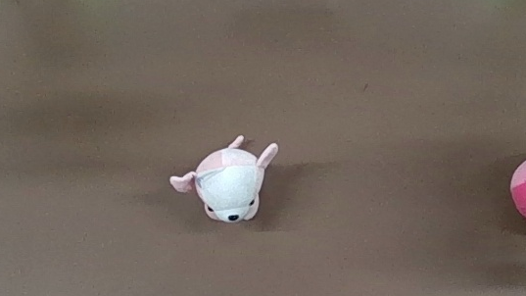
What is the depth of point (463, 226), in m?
1.101
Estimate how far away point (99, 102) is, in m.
1.197
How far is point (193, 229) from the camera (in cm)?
110.9
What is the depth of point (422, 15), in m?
1.254
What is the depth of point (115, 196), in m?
1.136
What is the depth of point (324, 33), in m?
1.238
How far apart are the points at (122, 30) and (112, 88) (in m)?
0.123
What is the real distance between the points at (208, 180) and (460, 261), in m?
0.448
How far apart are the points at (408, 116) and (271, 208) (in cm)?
30.3
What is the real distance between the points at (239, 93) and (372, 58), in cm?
26.1
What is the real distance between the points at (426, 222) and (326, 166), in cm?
19.8
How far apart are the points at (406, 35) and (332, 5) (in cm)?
15.5
